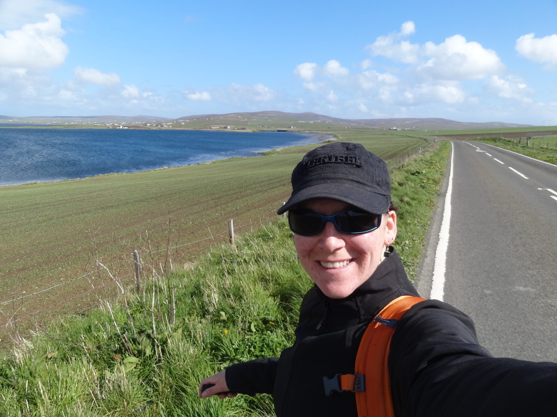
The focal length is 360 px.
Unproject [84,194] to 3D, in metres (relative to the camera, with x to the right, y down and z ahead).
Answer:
(-13.48, -1.00, 24.86)

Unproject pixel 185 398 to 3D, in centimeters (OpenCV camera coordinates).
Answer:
(-68, 140, 262)

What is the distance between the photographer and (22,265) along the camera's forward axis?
1142cm

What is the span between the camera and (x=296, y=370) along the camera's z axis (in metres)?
1.34

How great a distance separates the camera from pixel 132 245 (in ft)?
40.4

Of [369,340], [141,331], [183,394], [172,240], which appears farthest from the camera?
[172,240]

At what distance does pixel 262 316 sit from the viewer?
12.1 feet

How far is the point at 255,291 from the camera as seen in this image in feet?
13.6

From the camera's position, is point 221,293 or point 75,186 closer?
point 221,293

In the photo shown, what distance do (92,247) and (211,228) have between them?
421 cm

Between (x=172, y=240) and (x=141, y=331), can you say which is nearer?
(x=141, y=331)

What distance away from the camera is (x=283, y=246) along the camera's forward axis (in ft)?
20.7

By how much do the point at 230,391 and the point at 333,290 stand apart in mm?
861

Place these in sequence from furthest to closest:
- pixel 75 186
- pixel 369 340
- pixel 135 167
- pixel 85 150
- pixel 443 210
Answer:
pixel 85 150 > pixel 135 167 > pixel 75 186 > pixel 443 210 > pixel 369 340

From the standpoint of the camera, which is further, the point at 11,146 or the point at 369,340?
the point at 11,146

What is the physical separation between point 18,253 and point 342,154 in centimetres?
1490

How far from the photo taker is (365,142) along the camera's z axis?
78562mm

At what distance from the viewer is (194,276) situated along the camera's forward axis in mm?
5742

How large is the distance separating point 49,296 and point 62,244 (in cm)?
539

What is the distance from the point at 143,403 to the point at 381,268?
2337mm

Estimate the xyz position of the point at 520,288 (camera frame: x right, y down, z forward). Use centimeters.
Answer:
(323, 107, 477)

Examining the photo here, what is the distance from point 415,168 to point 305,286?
49.3 ft

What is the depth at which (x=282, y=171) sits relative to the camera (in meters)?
33.3
